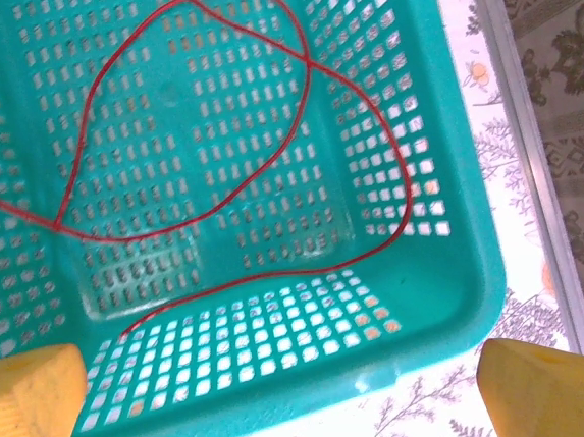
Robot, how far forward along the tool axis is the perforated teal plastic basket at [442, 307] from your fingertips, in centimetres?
8.2 cm
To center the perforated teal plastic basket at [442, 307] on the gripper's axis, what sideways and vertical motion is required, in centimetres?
Right 7.9 cm, then down 5.1 cm
